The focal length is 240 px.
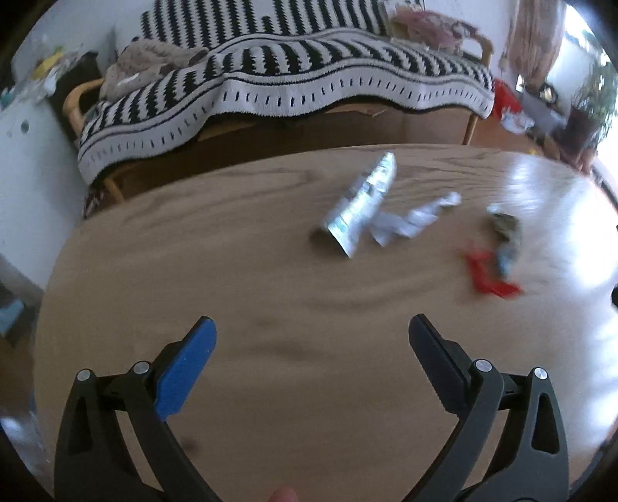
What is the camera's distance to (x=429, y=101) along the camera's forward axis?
0.639 meters

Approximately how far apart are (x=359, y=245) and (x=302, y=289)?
6.0 cm

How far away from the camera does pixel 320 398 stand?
0.134 metres

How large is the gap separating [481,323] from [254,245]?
0.204m

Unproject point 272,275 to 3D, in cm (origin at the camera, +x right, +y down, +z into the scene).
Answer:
(-3.0, 1.9, 18.5)

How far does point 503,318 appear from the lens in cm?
14.9

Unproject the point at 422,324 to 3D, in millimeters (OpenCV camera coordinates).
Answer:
(50, 33, 95)

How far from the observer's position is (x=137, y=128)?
1.609 ft

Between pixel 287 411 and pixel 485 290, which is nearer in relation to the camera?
pixel 287 411

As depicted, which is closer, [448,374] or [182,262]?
[448,374]

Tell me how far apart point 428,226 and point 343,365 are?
0.473ft

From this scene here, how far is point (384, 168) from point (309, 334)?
0.528 feet

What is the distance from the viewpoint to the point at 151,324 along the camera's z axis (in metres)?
0.164

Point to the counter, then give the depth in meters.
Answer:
(193, 239), 0.207 meters

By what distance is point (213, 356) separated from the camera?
0.496 ft

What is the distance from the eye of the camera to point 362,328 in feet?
0.521

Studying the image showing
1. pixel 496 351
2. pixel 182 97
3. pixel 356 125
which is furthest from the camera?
pixel 356 125

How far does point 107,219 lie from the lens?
237mm
